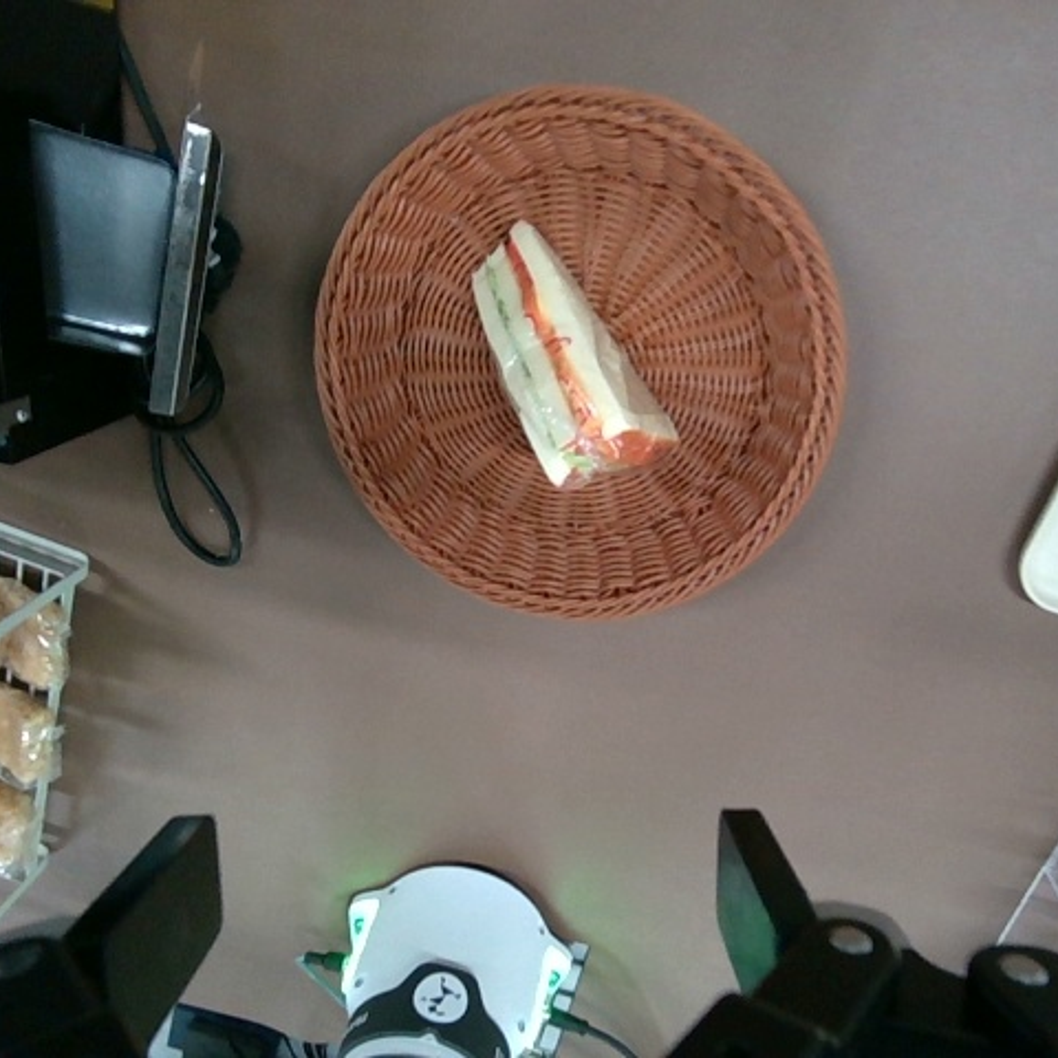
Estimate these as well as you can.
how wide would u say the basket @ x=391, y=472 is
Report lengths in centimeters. ~29 centimeters
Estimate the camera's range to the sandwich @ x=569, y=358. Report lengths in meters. ~0.42 meters
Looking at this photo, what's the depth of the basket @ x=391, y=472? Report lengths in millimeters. ~520 millimeters
